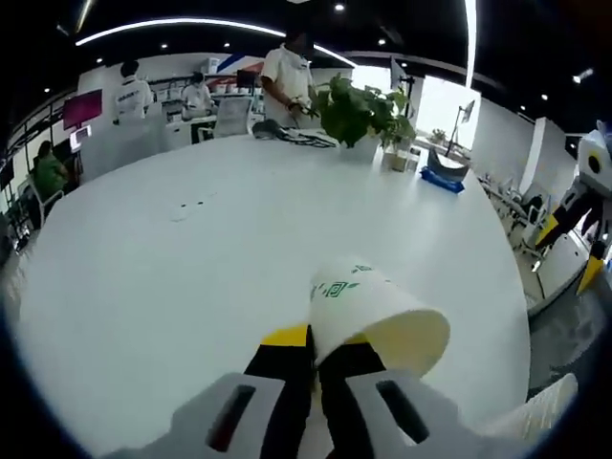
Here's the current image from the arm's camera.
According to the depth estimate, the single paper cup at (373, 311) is 7.8 centimeters from the camera.
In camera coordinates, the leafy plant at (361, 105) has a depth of 52.3 centimeters.
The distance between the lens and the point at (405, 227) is 33.9 centimeters.
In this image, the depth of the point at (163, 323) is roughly 14.3 centimeters.
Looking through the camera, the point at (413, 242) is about 30.0 centimeters away.
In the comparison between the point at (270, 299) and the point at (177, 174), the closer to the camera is the point at (270, 299).
